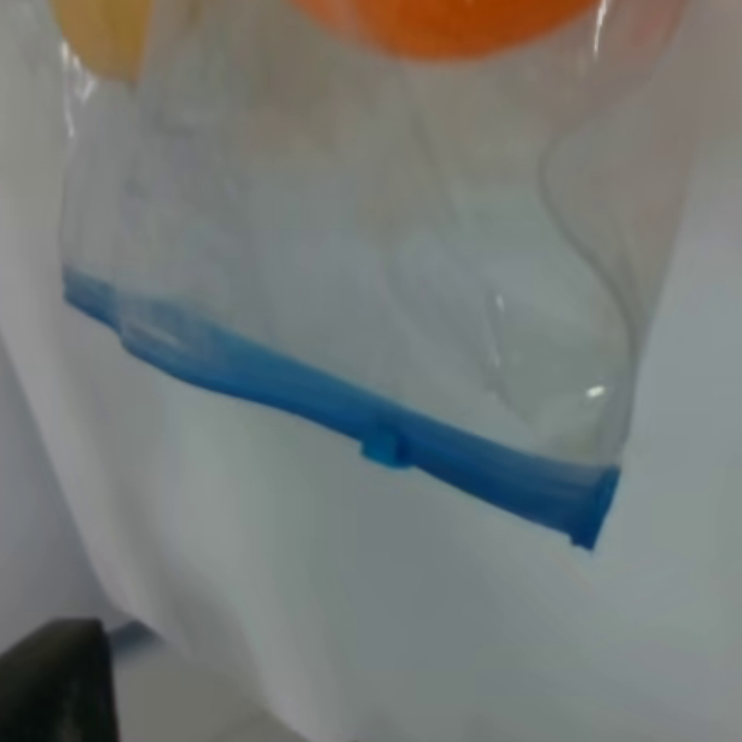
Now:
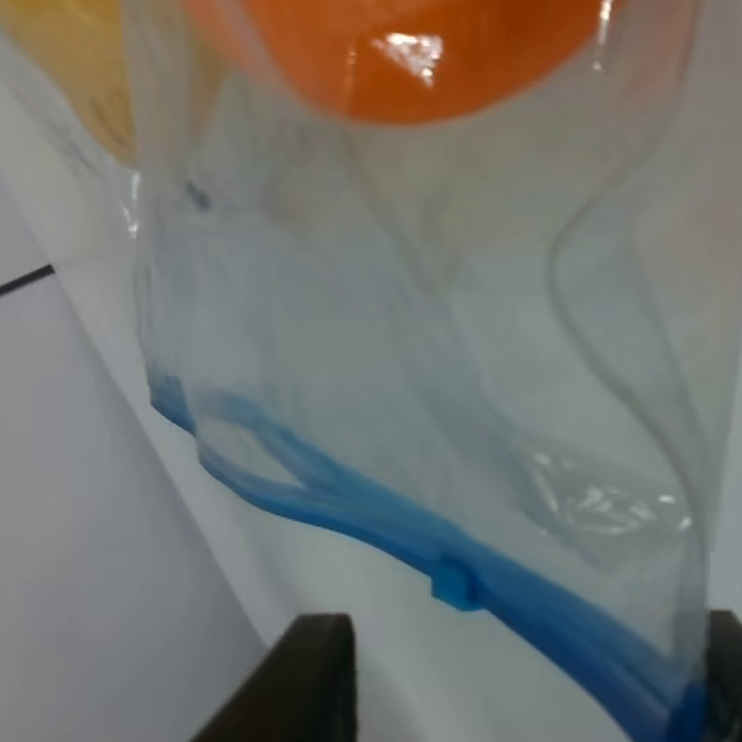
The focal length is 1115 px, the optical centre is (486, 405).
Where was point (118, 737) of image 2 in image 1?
out of view
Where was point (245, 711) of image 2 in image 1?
on the gripper
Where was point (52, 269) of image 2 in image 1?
out of view
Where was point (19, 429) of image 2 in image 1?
out of view
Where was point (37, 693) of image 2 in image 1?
out of view
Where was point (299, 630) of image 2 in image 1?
on the gripper
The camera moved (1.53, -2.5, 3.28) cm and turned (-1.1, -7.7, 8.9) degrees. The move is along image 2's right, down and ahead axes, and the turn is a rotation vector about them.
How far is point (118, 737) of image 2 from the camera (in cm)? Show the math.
Same point in image 1: out of view, so can't triangulate
Depth ≈ 89.4 cm
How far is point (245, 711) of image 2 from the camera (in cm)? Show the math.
Same point in image 1: it moves with the camera, so can't triangulate
Depth ≈ 9.4 cm
